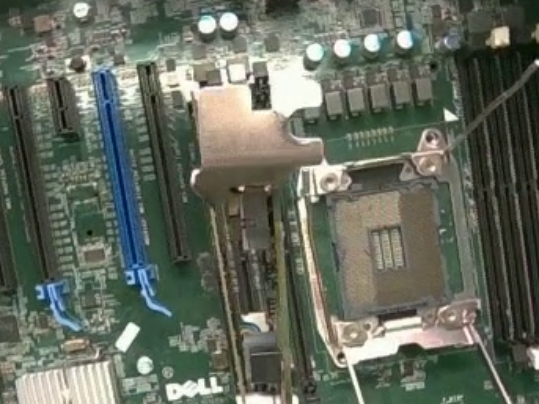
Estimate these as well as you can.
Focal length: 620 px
- Imagine wiping the image blank with a sideways stroke beginning at the right border. Does the CPU socket vanish ahead of the centre point?
(A) yes (B) no
- (A)
- If I poke the CPU socket on its right side, will it slide toward the centre of the photo?
(A) yes (B) no
- (A)
